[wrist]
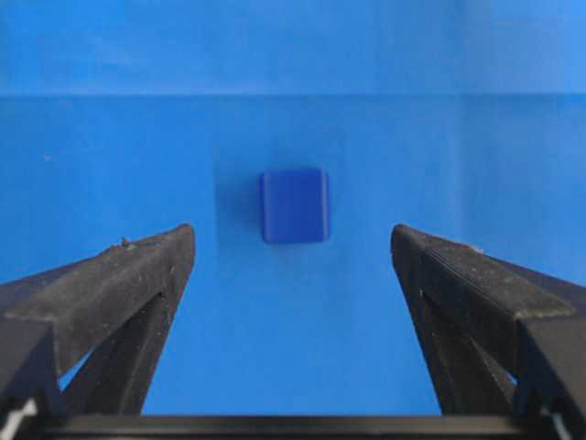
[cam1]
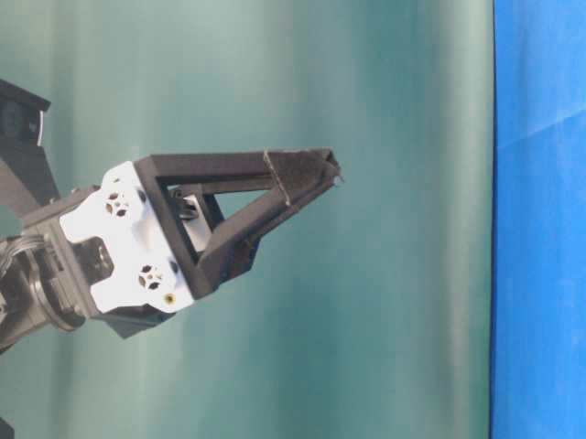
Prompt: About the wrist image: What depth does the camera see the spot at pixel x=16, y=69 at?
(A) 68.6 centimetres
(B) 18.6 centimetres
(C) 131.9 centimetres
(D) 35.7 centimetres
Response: (D) 35.7 centimetres

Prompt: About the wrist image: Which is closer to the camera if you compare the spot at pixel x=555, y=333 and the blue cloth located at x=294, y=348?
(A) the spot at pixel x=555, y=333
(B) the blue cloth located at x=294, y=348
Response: (A) the spot at pixel x=555, y=333

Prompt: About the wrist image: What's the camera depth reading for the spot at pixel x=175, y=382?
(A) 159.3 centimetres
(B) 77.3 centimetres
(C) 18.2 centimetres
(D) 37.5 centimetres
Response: (D) 37.5 centimetres

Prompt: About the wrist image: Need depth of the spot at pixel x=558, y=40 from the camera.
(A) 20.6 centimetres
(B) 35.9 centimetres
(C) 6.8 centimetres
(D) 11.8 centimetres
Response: (B) 35.9 centimetres

